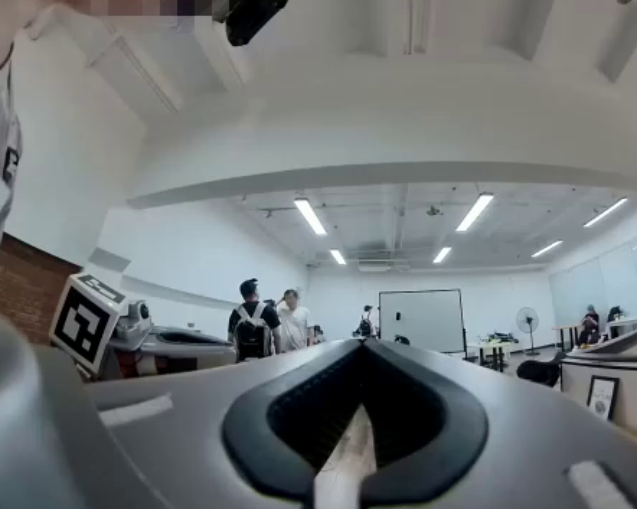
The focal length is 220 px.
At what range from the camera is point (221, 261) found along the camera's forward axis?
3.761m

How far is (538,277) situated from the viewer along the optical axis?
4.664 metres

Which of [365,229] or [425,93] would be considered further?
[365,229]

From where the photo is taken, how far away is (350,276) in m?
6.565

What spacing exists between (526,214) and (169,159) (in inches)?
268.69

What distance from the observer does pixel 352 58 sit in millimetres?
1558

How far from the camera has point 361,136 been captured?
1.259m

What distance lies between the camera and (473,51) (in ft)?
4.079

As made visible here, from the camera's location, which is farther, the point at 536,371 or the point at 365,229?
the point at 365,229

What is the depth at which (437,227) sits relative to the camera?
5.044 meters

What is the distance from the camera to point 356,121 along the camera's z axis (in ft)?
4.279

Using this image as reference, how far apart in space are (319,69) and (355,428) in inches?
151.71

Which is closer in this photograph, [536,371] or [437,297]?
[536,371]

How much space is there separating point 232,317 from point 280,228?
3.328 meters

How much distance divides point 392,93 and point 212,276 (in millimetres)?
3517

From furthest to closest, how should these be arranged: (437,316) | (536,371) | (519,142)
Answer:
(437,316)
(519,142)
(536,371)

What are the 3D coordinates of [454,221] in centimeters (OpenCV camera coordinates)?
(336.1, -81.2, 467.1)

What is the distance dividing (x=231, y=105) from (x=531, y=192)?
5.403m

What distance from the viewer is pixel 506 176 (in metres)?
1.051

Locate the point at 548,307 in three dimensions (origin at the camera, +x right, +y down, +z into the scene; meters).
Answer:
(6.903, 1.839, 4.334)

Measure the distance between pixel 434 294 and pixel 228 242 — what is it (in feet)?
11.800

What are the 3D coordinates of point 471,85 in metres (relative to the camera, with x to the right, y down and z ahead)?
(1.145, -1.342, 1.145)

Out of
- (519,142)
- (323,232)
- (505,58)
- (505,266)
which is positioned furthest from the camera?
(505,266)
